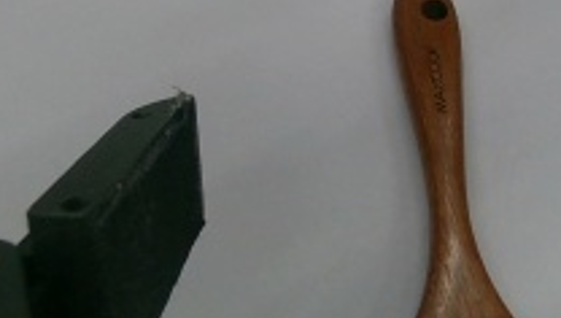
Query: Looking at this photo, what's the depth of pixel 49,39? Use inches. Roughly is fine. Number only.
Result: 8
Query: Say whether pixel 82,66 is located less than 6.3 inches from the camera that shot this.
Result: Nope
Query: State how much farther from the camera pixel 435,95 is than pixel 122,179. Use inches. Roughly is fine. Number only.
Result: 4
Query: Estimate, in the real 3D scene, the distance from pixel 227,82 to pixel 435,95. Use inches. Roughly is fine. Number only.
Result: 3
